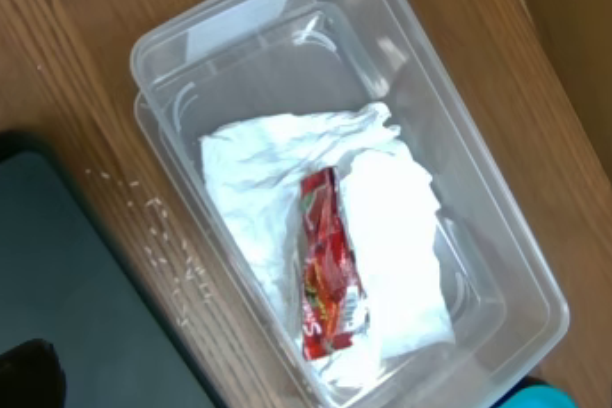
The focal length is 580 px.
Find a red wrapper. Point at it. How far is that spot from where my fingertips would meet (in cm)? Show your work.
Where the fingertips would meet: pixel (337, 374), depth ≈ 9.5 cm
Red wrapper: pixel (333, 300), depth ≈ 41.2 cm
Ahead = object depth - fingertip depth = 41.2 - 9.5 = 31.7 cm
Right of the fingertips ≈ -0.6 cm
Down from the fingertips ≈ 5.9 cm
Straight-line distance = √(ahead² + right² + down²) = √(31.7² + (-0.6)² + 5.9²) = 32.2 cm
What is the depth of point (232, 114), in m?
0.451
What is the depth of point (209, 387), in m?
0.426
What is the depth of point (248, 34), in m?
0.446
